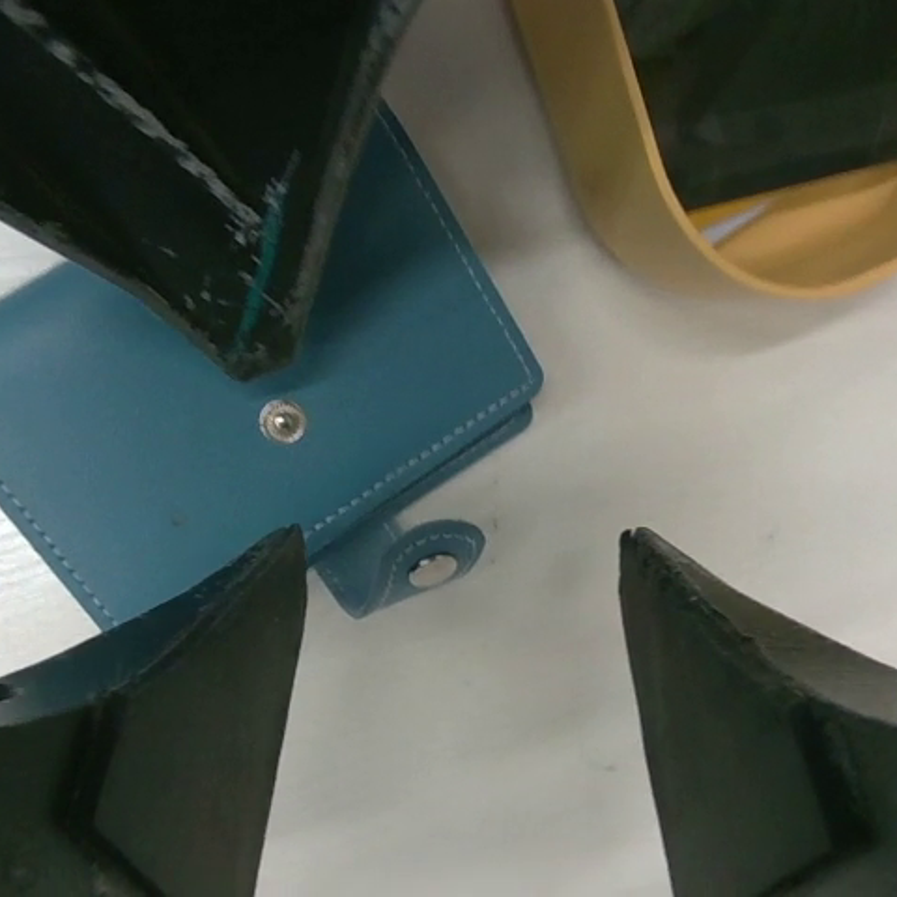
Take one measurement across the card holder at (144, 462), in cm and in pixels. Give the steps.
True span ≈ 10.4 cm
Edge pixels: (35, 547), (495, 289)
Span in the image = √((495 - 35)² + (547 - 289)²) = 527 px
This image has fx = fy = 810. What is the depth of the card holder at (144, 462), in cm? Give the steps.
Depth = focal length × true span / span in the image = 810 × 10.4 / 527 = 16.0 cm
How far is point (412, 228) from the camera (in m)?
0.163
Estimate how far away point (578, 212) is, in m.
0.189
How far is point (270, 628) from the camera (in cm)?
12.2
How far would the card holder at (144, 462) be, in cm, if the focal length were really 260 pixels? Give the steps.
Depth = focal length × true span / span in the image = 260 × 10.4 / 527 = 5.1 cm
